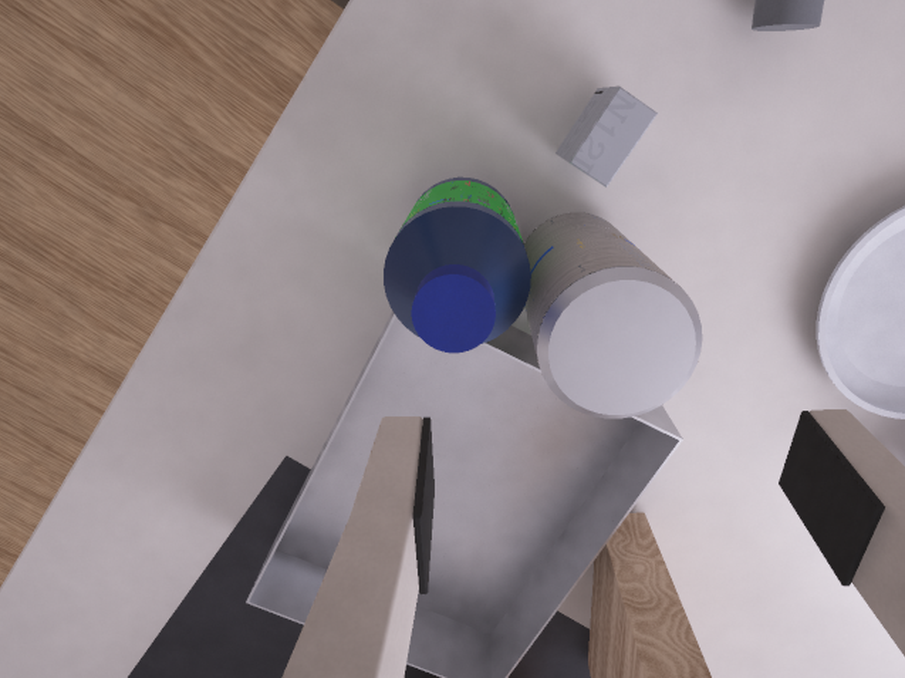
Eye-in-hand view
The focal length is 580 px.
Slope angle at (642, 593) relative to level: 90°
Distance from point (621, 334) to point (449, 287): 7 cm
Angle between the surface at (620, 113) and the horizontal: 0°
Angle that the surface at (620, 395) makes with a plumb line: 90°
